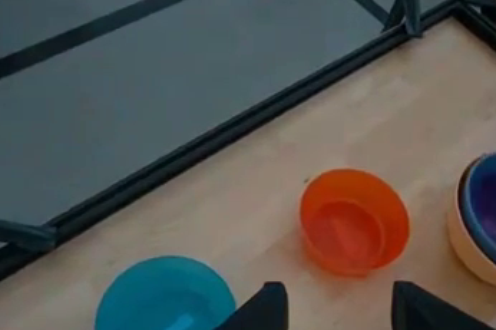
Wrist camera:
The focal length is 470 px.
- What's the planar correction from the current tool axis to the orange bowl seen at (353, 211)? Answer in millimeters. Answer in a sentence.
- Aligning the claw with the orange bowl seen at (353, 211) in the gripper frame takes 48 millimeters right and 117 millimeters down.
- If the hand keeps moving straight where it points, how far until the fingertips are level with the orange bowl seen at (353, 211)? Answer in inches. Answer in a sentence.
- In the pointing direction, the distance still to close between the jaws and the orange bowl seen at (353, 211) is 16.3 inches.
